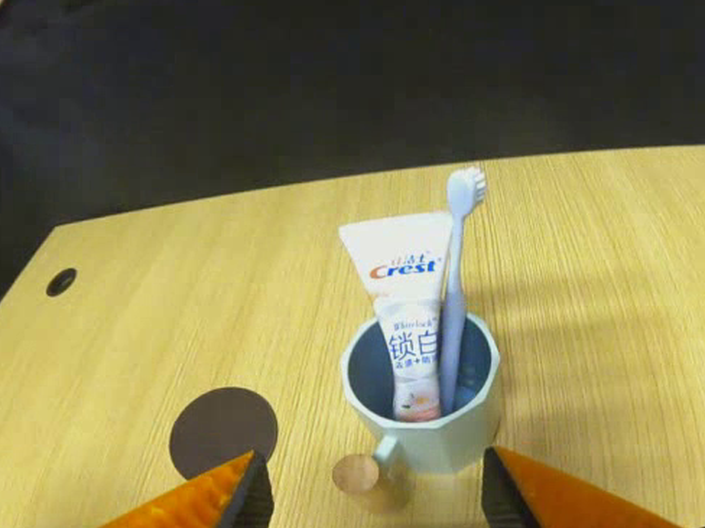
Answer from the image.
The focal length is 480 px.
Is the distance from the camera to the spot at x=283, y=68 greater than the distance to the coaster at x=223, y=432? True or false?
true
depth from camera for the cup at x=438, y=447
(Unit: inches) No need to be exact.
9 inches
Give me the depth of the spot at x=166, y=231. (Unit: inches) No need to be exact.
22 inches
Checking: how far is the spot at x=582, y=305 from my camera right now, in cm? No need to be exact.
33 centimetres
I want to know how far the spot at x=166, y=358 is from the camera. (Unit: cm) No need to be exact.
41 centimetres
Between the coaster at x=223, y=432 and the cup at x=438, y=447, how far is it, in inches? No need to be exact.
7 inches
